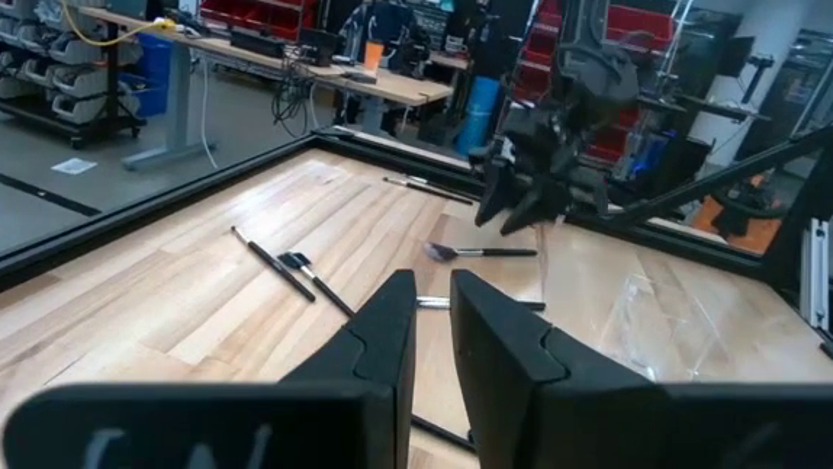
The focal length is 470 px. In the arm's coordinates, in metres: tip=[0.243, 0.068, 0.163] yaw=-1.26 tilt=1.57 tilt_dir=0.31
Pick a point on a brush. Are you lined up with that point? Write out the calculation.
Brush: pixel (443, 253)
Spot straight below the gripper: below the picture
Offset right in the picture ≈ 0.085 m
Offset up in the picture ≈ 0.398 m
Picture right, in the arm's axes = (cos(yaw), sin(yaw)) = (cos(-1.26), sin(-1.26)) = (0.306, -0.952)
Picture up, in the arm's axes = (-sin(yaw), cos(yaw)) = (0.952, 0.306)
Move = offset right × picture right + offset up × picture up = 0.085 × (0.306, -0.952) + 0.398 × (0.952, 0.306) = (0.405, 0.041) m
Goal = tip + move = (0.243, 0.068) + (0.405, 0.041) = (0.648, 0.109) m
Distance to move = √(0.405² + 0.041²) = 0.407 m
Lined up (within 0.02 m)? 0.407 ≥ 0.02, so no
